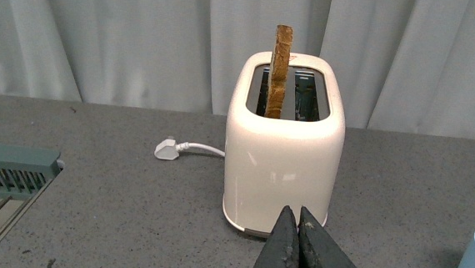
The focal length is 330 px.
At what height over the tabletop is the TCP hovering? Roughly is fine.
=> 26 cm
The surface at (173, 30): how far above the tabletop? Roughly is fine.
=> 16 cm
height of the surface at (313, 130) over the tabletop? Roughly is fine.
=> 16 cm
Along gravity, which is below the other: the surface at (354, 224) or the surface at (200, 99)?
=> the surface at (354, 224)
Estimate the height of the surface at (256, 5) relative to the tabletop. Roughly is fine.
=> 21 cm
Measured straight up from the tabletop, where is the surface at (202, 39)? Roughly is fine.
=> 14 cm
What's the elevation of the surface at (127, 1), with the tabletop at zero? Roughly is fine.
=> 20 cm
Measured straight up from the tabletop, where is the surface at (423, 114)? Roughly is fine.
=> 5 cm
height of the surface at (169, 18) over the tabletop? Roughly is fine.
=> 18 cm
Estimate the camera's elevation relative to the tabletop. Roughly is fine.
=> 33 cm
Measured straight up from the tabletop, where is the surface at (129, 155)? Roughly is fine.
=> 0 cm
